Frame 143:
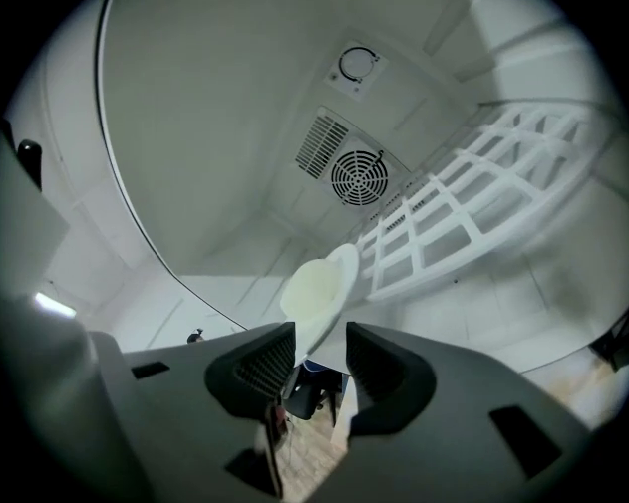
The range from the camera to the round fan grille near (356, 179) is 0.193 metres.
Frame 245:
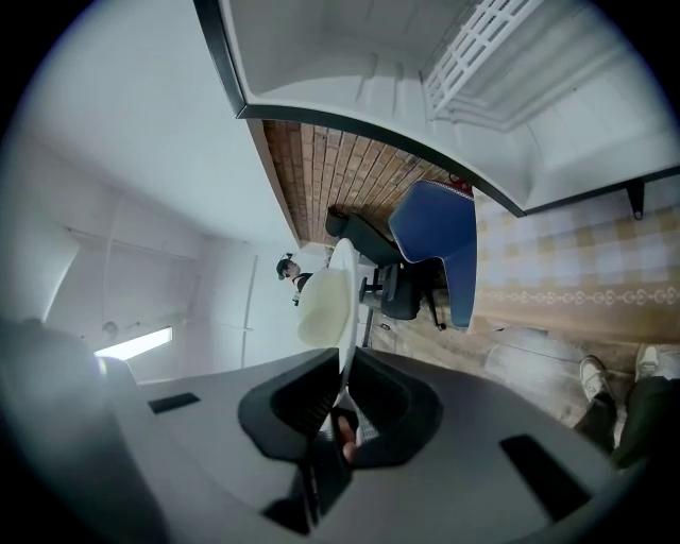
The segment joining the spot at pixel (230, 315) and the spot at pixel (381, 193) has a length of 2.728 metres.
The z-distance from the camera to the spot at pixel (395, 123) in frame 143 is 0.133 metres.
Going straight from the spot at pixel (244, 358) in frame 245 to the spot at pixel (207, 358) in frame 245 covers 0.723 metres.
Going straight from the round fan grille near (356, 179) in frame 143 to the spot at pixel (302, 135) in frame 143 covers 0.101 metres.
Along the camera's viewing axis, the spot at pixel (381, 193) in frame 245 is 0.911 metres out.
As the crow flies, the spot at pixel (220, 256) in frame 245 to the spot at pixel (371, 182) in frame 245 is 2.611 metres.
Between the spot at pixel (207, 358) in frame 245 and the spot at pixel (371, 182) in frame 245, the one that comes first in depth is the spot at pixel (371, 182) in frame 245.
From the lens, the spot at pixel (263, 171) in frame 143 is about 0.238 metres away.
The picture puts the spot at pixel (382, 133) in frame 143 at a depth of 0.148 metres.
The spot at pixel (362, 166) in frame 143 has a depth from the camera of 0.179 metres.
